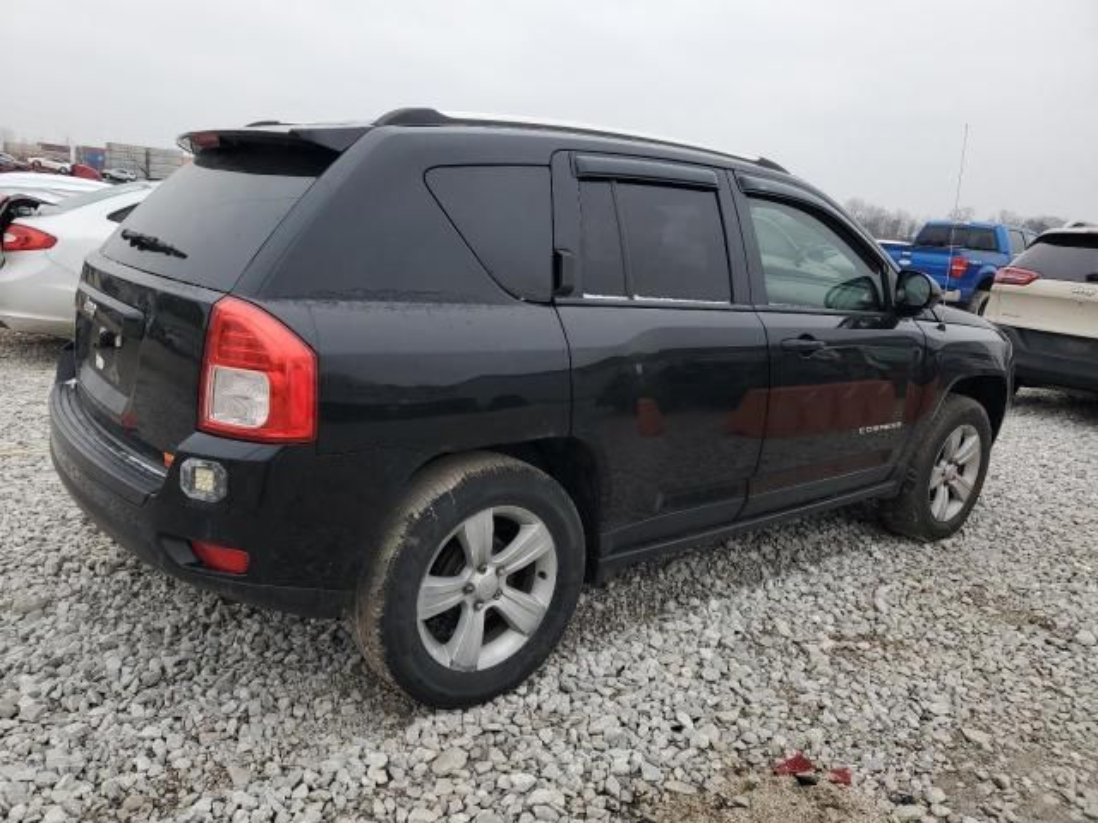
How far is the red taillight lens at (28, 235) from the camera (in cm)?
634.4
